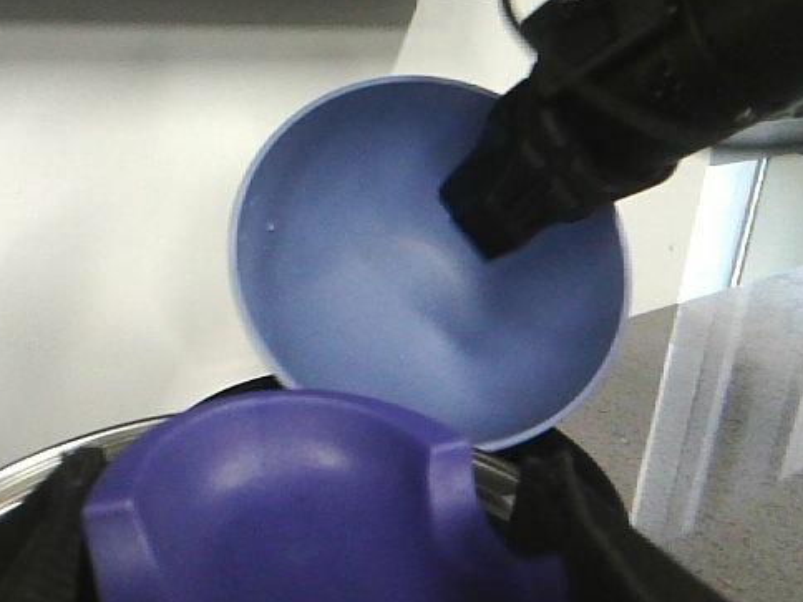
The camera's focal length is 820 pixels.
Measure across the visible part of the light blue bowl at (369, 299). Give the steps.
Actual size ≈ 14.8 cm
Edges: (242, 192), (625, 311)
Size in the image = sqrt((625 - 242)^2 + (311 - 192)^2) = 401 px
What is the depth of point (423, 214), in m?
0.35
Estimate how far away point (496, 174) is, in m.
0.30
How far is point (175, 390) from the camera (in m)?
0.54
